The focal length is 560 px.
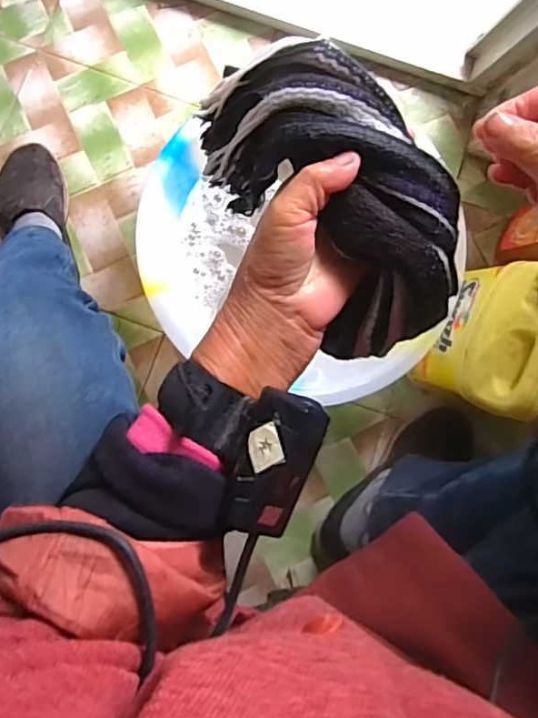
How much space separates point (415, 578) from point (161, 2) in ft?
2.369

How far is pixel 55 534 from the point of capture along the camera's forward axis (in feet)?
0.941

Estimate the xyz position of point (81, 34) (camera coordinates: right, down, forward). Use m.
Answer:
(-0.257, -0.446, 0.658)

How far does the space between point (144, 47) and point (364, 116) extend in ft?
1.771

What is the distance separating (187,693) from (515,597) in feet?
1.068

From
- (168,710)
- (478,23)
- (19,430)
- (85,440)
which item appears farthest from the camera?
(478,23)

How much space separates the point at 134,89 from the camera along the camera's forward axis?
26.78 inches

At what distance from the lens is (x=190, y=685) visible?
8.00 inches

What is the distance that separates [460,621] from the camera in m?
0.421

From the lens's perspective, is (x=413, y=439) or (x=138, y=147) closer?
(x=138, y=147)

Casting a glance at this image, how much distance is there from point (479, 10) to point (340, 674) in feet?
3.001

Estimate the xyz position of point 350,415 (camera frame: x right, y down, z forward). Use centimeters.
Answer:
(10.0, 5.7, 78.4)

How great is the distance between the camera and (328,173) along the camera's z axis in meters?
0.282

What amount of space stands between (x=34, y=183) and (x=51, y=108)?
119 millimetres

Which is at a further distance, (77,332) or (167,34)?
(167,34)

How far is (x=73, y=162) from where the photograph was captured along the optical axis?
0.669 meters

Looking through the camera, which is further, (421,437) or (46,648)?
(421,437)

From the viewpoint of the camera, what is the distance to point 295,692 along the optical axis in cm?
22.2

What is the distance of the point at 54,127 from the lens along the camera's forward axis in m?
0.659

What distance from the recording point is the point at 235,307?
1.040 feet

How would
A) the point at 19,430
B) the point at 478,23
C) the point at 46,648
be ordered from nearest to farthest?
the point at 46,648 < the point at 19,430 < the point at 478,23

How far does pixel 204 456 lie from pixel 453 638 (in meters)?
0.215

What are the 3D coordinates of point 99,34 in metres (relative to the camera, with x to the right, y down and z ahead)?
(-0.233, -0.448, 0.663)
